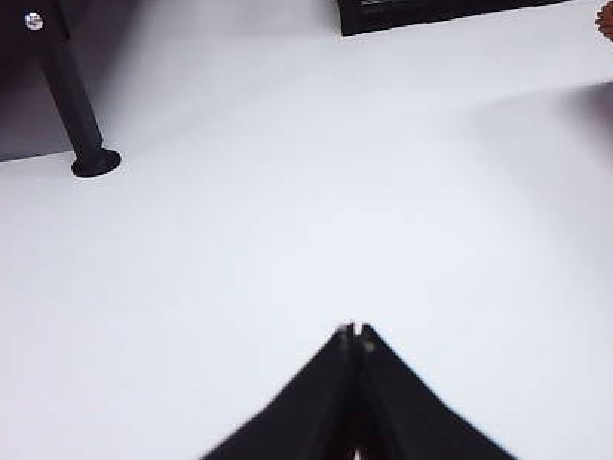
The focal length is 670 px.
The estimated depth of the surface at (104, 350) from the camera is 296 mm.
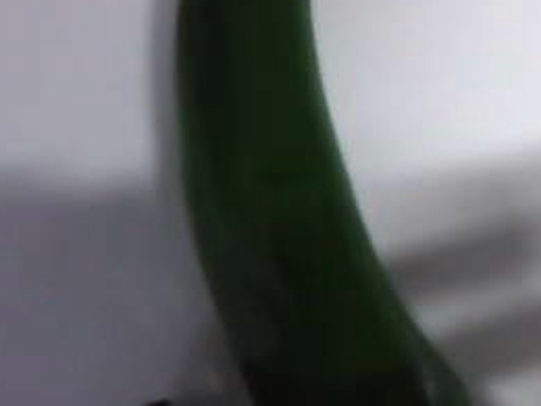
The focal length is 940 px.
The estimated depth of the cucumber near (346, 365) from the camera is 119 mm.
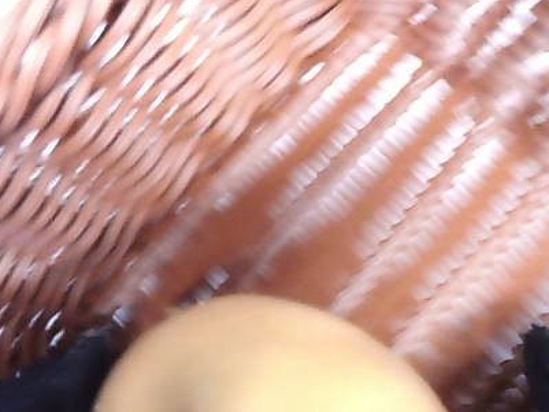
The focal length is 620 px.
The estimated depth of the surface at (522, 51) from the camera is 182 mm.
